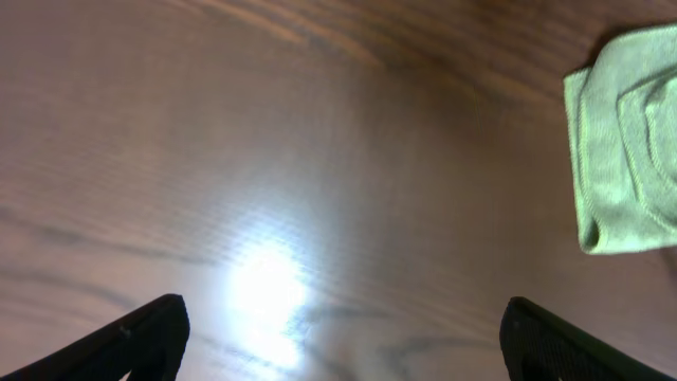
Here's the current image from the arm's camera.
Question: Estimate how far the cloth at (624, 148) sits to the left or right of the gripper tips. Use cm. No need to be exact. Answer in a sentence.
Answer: Measured sideways from the fingers, the position of the cloth at (624, 148) is 20 centimeters to the right.

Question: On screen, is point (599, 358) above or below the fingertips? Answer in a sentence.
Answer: Point (599, 358) appears below the fingertips in the photo.

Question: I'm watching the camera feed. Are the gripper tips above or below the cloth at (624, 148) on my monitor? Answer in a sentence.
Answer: The gripper tips appear below the cloth at (624, 148) in the camera image.

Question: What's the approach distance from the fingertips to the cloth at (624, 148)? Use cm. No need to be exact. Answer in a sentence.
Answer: Along where the gripper points, the separation between its tips and the cloth at (624, 148) is 16 centimeters.

